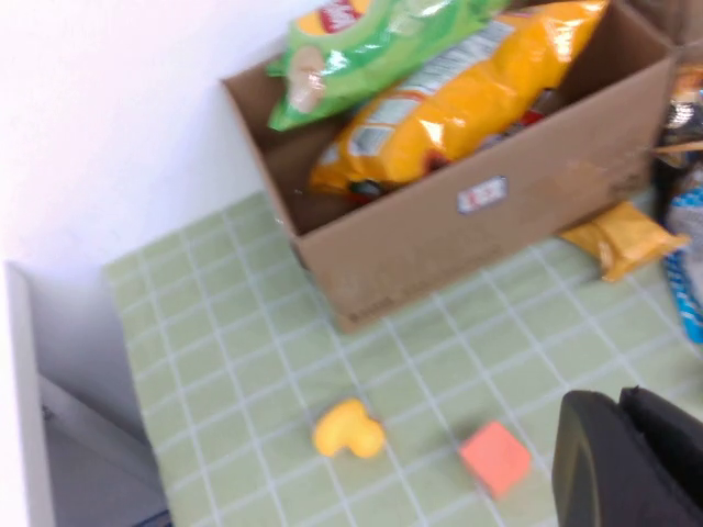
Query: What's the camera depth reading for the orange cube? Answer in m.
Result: 0.463
